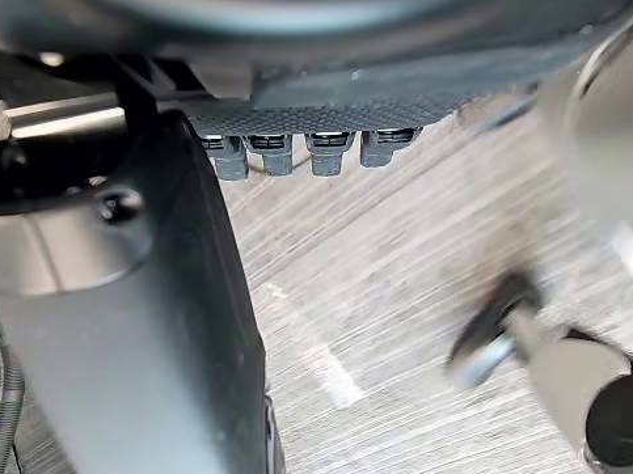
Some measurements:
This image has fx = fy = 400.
Please report the distance between the lens and the spot at column 292, row 290. (in cm) A rough figure will do. Say it as you would aloud.

sixty-seven centimetres

Which is the more faraway one, the spot at column 380, row 29 or the spot at column 374, row 245?

the spot at column 374, row 245

From the spot at column 378, row 406, how far is the spot at column 374, row 245 (cm)? A rough figure will do. Say it as you would aloud.

thirty-one centimetres

